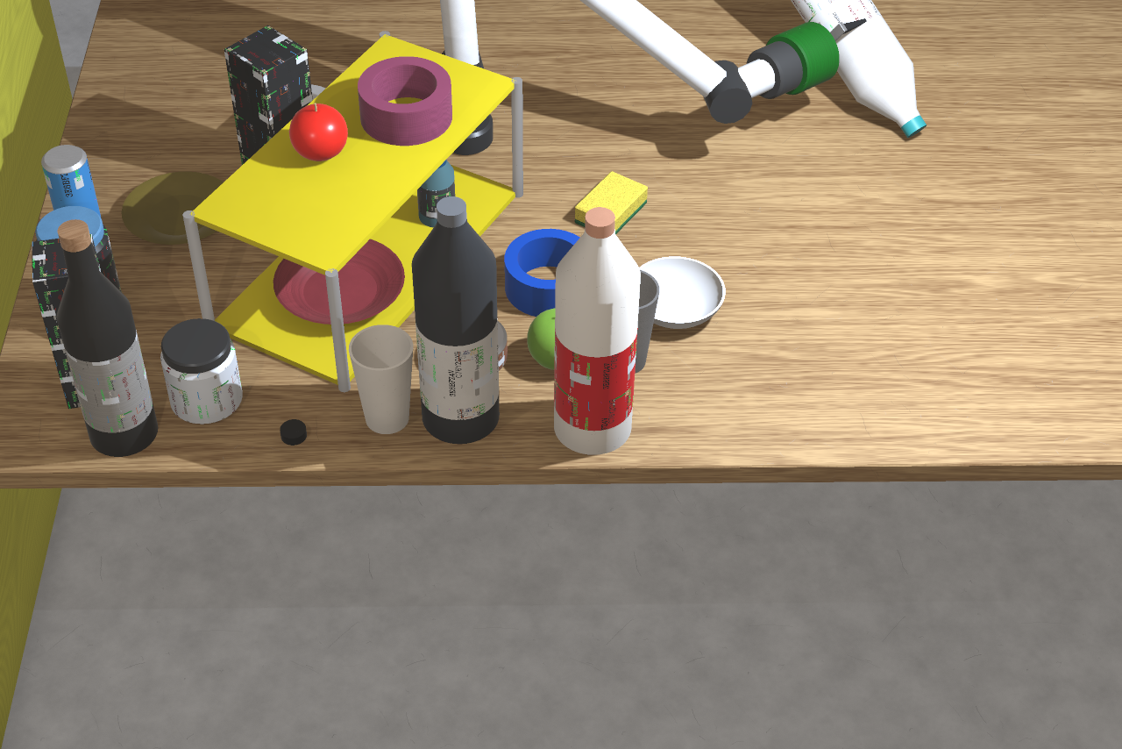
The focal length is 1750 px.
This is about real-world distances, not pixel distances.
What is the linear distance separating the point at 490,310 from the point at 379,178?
259 millimetres

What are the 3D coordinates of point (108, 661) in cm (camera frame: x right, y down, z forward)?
(-64.2, 40.7, 247.6)

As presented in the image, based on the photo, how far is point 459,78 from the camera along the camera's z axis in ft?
6.970

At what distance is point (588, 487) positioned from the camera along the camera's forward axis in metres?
2.711

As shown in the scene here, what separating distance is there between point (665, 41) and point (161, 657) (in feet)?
3.673

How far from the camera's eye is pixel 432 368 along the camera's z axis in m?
1.878

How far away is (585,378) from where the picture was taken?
1858 millimetres

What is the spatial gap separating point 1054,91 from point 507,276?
86.0 centimetres

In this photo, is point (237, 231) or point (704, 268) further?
point (704, 268)

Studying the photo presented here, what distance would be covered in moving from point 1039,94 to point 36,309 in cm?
136.3

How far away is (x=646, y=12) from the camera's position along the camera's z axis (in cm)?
213.9

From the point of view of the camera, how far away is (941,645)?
8.243 ft

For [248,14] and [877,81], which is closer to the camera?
[877,81]

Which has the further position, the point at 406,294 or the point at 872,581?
the point at 872,581

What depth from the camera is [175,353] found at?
1.912 m

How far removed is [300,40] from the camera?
2480 millimetres

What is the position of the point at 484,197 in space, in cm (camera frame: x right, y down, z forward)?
(-9.8, -22.6, 223.5)
